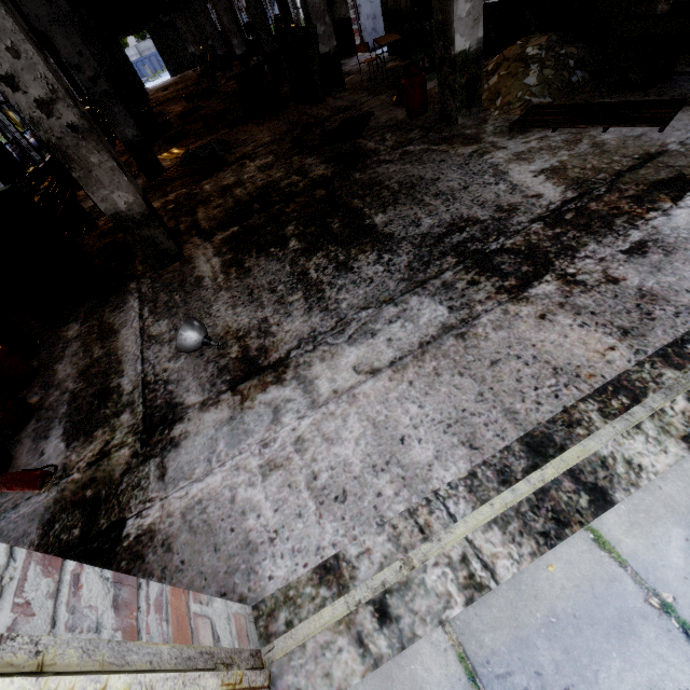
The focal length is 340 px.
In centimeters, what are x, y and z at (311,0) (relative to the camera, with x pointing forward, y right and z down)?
(905, -89, -903)

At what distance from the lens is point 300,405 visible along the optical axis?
307cm

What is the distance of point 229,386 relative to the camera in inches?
137

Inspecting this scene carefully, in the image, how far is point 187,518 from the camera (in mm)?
2650

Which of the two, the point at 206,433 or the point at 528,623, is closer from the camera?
the point at 528,623

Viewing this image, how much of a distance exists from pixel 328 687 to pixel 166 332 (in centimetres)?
394

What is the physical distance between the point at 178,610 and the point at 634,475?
103 inches

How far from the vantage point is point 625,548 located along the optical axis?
192 centimetres

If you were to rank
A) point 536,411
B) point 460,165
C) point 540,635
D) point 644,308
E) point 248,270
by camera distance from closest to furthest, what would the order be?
point 540,635 < point 536,411 < point 644,308 < point 248,270 < point 460,165

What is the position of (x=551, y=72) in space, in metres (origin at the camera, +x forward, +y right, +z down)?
(5.98, 3.58, -4.72)

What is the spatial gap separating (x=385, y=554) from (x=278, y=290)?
3.18 metres

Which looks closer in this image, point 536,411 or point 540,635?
point 540,635

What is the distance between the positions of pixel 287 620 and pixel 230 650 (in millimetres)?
415

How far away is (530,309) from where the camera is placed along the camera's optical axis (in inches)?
121

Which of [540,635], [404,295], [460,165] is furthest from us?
[460,165]

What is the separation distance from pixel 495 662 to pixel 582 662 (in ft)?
1.33

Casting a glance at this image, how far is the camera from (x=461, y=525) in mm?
2102

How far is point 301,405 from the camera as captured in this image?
3.06 m

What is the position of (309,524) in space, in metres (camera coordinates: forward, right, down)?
(2.37, -0.24, 1.23)

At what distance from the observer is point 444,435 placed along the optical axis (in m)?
2.53

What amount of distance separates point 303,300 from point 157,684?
3.35 metres

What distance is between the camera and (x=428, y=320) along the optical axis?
3.32 m

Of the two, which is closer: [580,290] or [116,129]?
[580,290]
